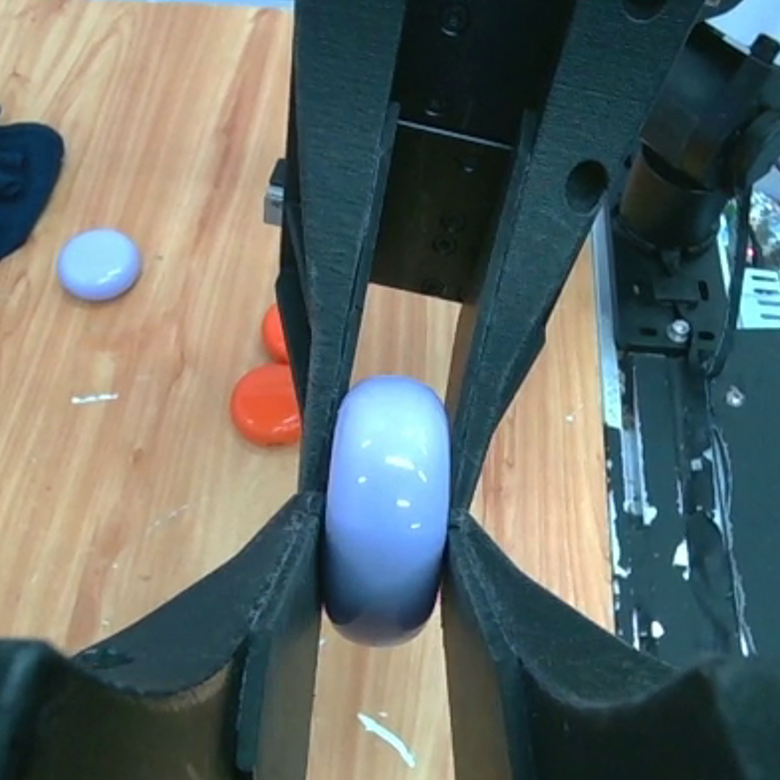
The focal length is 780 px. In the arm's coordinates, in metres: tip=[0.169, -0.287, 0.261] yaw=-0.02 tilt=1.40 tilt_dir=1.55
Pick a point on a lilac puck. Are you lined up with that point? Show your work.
Lilac puck: at (391, 445)
Where the gripper would land if it went straight down: (379, 518)
Gap right in the picture ≈ 0.003 m
Gap up in the picture ≈ 0.000 m
Picture right, in the arm's axes = (cos(yaw), sin(yaw)) = (cos(-0.02), sin(-0.02)) = (1.000, -0.020)
Picture up, in the arm's axes = (-sin(yaw), cos(yaw)) = (0.020, 1.000)
Move = gap right × picture right + gap up × picture up = 0.003 × (1.000, -0.020) + 0.000 × (0.020, 1.000) = (0.003, 0.000) m
Goal = tip + move = (0.169, -0.287) + (0.003, 0.000) = (0.172, -0.287) m
Distance to move = √(0.003² + 0.000²) = 0.003 m
Lined up (within 0.02 m)? 0.003 < 0.02, so yes
